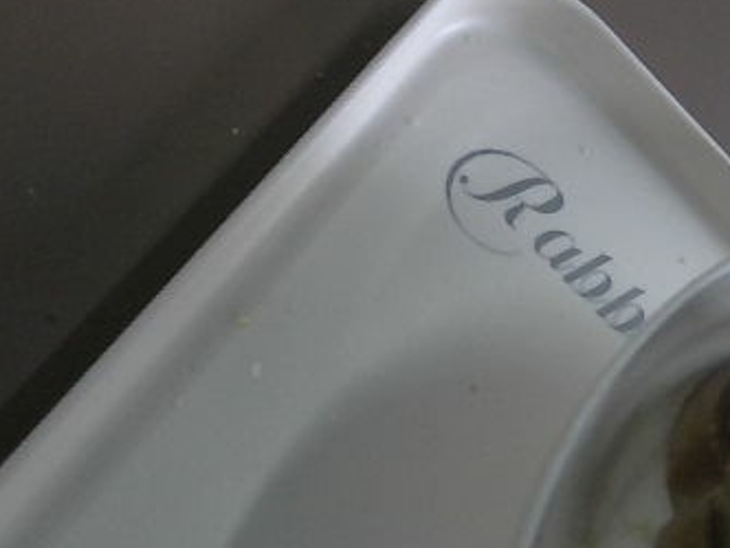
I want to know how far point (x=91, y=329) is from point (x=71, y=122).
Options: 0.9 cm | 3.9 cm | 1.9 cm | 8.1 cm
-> 3.9 cm
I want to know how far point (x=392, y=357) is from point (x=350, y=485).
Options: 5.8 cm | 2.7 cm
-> 2.7 cm
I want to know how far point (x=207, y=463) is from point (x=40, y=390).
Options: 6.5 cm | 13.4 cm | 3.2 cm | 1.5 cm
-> 3.2 cm
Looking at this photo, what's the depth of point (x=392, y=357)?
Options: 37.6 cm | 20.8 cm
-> 20.8 cm
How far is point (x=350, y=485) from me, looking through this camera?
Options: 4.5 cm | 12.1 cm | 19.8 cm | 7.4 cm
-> 19.8 cm
